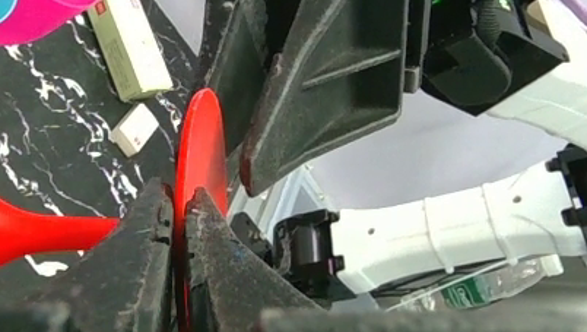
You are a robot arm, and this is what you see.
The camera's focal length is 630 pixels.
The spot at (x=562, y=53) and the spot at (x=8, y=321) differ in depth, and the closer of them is the spot at (x=8, y=321).
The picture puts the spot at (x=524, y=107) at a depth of 0.388m.
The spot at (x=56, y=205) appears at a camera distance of 0.523m.
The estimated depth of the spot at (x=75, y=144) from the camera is 0.565m.
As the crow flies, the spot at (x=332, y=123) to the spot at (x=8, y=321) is 0.178m.
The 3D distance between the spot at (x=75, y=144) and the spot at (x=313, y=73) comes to 0.431m.
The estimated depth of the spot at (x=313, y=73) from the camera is 0.188m.
